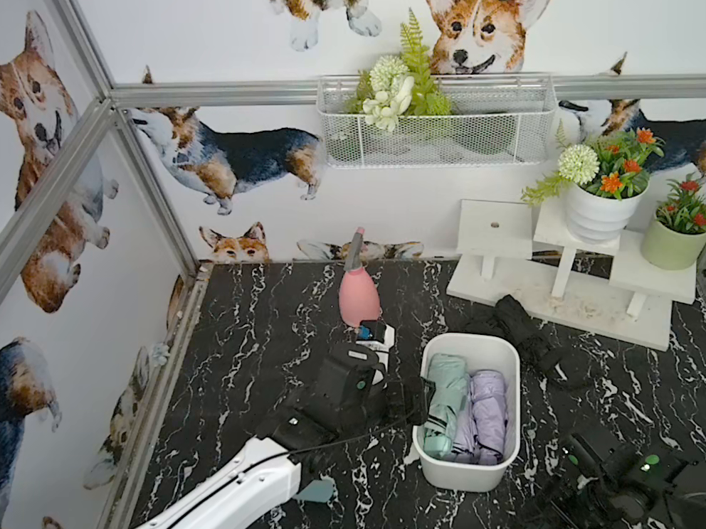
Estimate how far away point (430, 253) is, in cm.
126.8
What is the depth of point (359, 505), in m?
0.880
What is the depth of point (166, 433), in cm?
97.0
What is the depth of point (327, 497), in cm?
87.6
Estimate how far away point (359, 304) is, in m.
1.090
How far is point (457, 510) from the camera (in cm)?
87.7
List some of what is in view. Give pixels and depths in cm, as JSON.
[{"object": "green pot red flowers", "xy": [675, 234], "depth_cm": 93.7}]
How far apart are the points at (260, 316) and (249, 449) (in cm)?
63.6
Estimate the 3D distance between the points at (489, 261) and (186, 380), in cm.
66.6
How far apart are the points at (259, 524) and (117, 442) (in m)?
0.334
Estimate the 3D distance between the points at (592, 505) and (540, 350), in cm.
37.5
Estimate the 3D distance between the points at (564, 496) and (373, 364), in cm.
35.2
